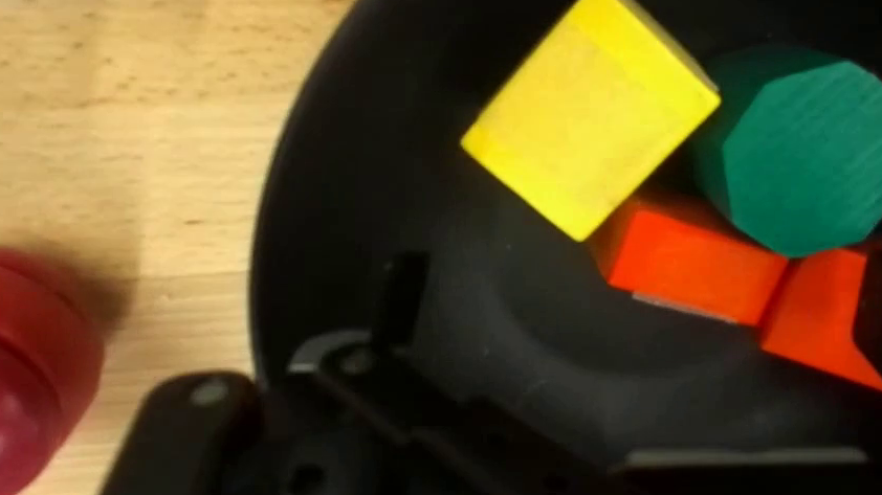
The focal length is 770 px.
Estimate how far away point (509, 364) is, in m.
0.194
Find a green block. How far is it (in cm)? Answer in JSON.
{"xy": [821, 157], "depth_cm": 15.0}
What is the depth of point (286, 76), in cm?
17.6
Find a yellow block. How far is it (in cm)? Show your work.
Pixel: (591, 110)
Endpoints: (516, 193), (666, 32)
Apparent span = √((666 - 516)² + (193 - 32)²) = 220 px
Actual span ≈ 4.1 cm
Distance from the camera = focal length × actual span / apparent span = 770 × 4.1 / 220 = 14.3 cm
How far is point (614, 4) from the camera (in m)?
0.134
